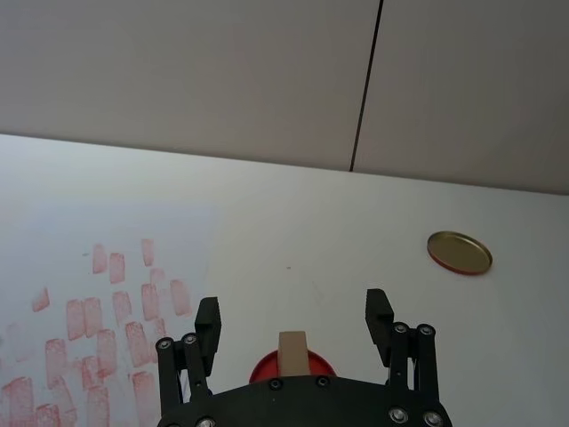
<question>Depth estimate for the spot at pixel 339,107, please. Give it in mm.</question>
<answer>465mm</answer>
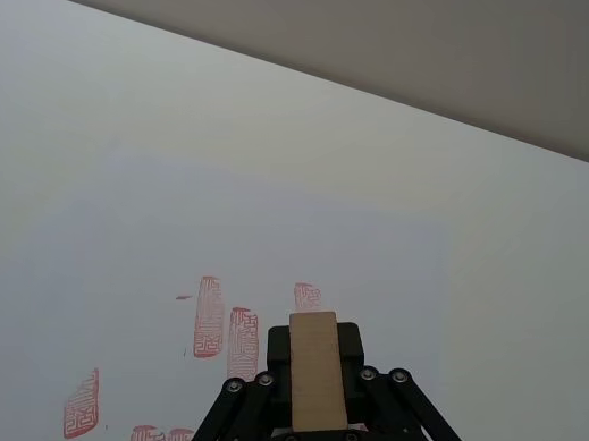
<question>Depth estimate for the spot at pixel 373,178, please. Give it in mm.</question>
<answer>260mm</answer>
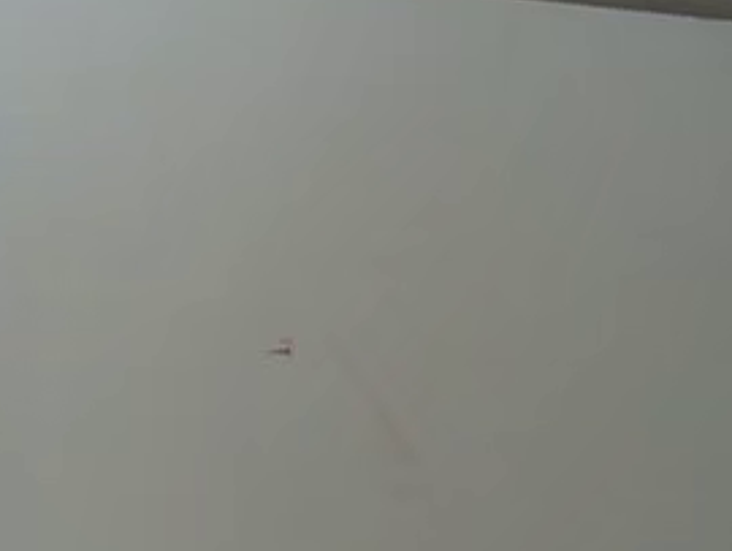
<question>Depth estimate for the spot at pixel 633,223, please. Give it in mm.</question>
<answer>327mm</answer>
